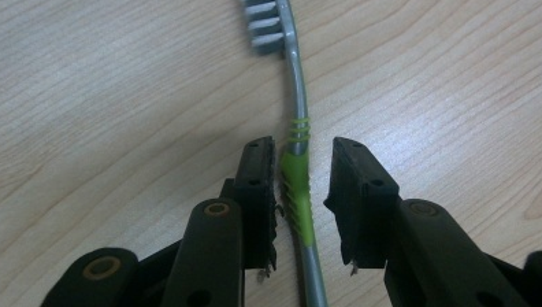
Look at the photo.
how far is it the spot at pixel <461, 77> to the grey toothbrush located at <296, 174>
No need to be exact.
The spot at pixel <461, 77> and the grey toothbrush located at <296, 174> are 9 cm apart.

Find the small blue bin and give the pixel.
I can't tell, because I don't see any small blue bin.

What depth does the camera see the spot at pixel <221, 244> at? No need to be exact.
Seen from the camera, the spot at pixel <221, 244> lies at a depth of 6 cm.

